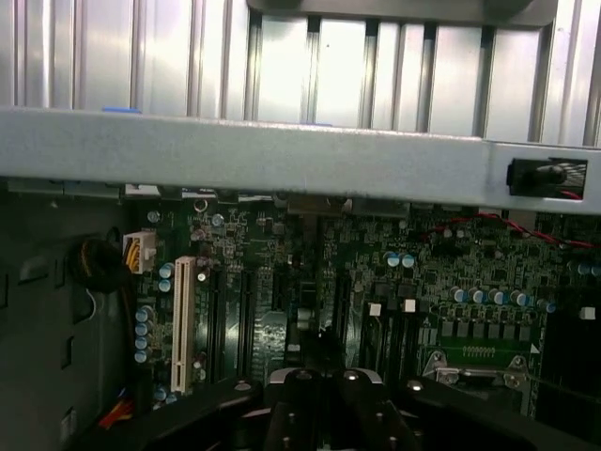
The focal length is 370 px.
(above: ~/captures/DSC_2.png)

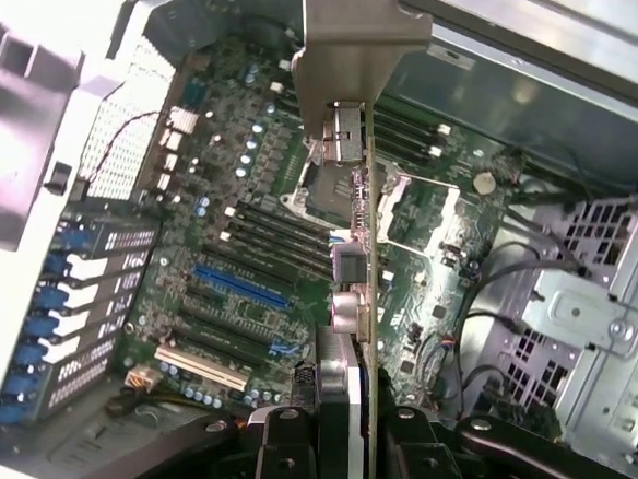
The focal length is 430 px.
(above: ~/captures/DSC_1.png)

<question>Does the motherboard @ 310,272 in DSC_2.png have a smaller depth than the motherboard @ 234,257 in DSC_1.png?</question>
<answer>yes</answer>
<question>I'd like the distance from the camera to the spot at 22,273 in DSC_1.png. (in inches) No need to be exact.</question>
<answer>9</answer>
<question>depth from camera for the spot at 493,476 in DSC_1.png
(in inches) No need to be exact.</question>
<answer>4</answer>
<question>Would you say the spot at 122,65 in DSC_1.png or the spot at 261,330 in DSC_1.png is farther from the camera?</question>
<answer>spot at 261,330 in DSC_1.png</answer>
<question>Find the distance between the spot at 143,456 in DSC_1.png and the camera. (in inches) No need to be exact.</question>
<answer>3</answer>
